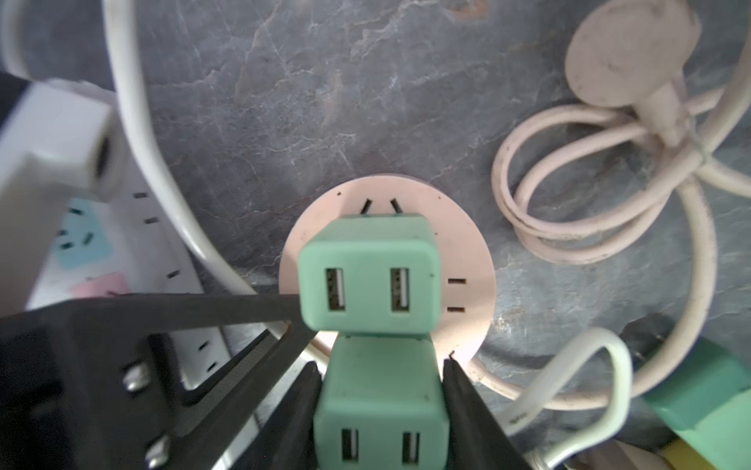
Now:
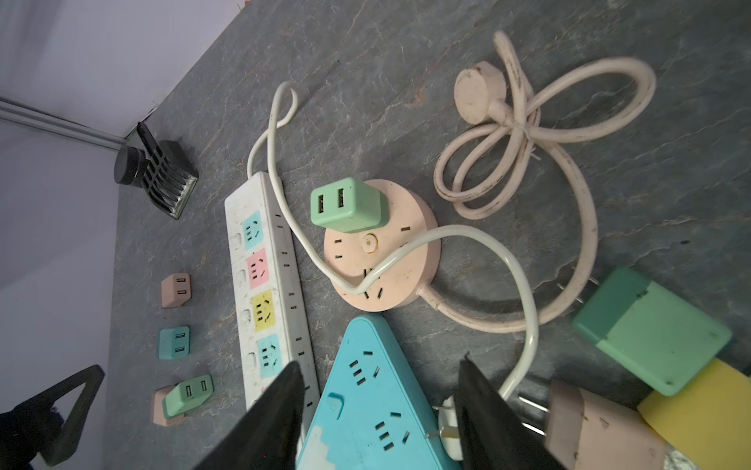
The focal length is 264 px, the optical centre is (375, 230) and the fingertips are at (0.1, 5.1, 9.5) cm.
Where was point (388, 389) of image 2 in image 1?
out of view
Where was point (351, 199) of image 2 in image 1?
[434, 305]
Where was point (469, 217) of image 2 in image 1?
[545, 259]
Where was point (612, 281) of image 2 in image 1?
[718, 372]
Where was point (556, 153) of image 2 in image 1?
[691, 194]
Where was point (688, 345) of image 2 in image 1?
out of view
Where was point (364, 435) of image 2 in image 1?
out of view
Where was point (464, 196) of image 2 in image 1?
[557, 234]
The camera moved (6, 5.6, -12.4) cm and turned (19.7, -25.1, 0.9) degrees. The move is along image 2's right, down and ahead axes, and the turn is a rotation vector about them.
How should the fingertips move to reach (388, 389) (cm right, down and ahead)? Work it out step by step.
In image 1: out of view, so can't triangulate
Depth: about 19.1 cm
Right of the camera: about 0.9 cm
Down from the camera: about 10.8 cm
Offset = (right, down, depth) - fingertips = (0.9, 10.8, 19.1) - (0.1, 5.1, 9.5) = (0.8, 5.7, 9.6) cm
Between the fingers? no
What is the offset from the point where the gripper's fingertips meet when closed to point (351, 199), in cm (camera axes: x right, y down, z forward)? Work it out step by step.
In image 1: (434, 305)
Lens distortion: small
With the camera's turn undone = (434, 305) rotated by (-19.7, 25.1, -0.9) degrees = (616, 457)
Parallax in x = 616 - 351 = 265 px
Pixels from centre = 616 - 375 = 241 px
Depth = (focal length * move right - pixels from centre * move ahead) / parallax = (264 * 6 - 241 * (-12.4)) / 265 = (1584 - (-2988.4)) / 265 = 4572.4 / 265 = 17.3 cm
Right of the camera: about -1.6 cm
Down from the camera: about -1.8 cm
Offset = (right, down, depth) - fingertips = (-1.6, -1.8, 17.3) - (0.1, 5.1, 9.5) = (-1.7, -6.9, 7.8) cm
Between the fingers? no
